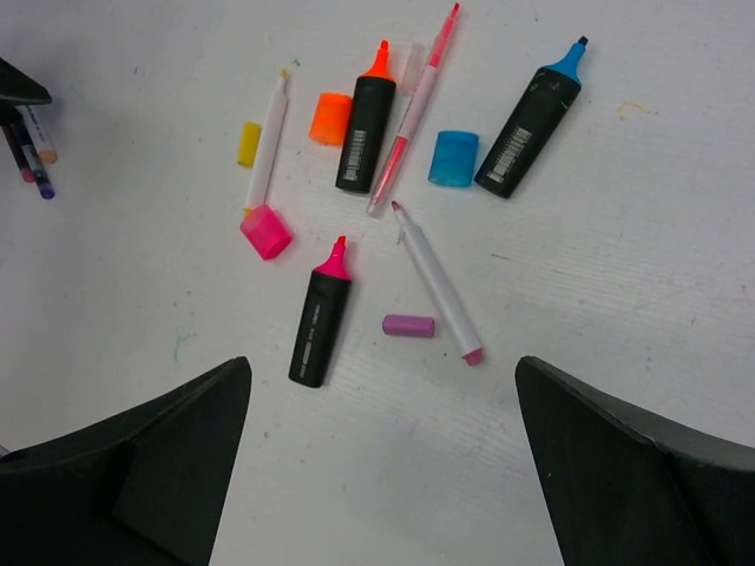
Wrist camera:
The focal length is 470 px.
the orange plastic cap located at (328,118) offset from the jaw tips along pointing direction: 20 cm
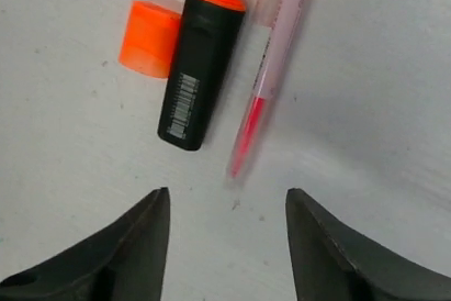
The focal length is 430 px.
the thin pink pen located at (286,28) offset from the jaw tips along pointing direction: 7 cm
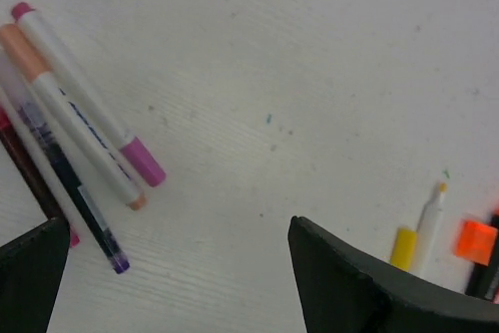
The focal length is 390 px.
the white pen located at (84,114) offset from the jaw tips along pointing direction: 9 cm
